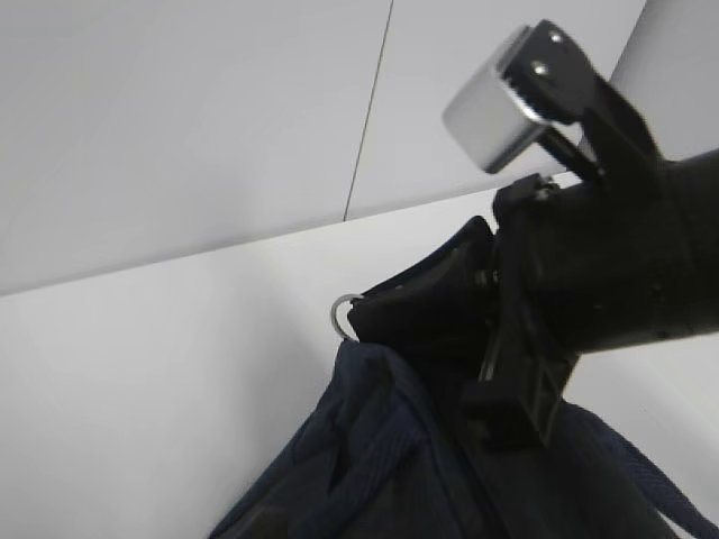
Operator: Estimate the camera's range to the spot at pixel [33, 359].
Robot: 14.8 in.
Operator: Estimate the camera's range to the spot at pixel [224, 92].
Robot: 18.2 in.
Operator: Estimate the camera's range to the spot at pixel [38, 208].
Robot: 17.2 in.
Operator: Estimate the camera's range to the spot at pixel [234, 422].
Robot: 15.1 in.
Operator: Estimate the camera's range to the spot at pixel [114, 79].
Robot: 16.1 in.
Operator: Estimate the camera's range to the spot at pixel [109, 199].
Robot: 18.3 in.
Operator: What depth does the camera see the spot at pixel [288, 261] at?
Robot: 19.8 in.
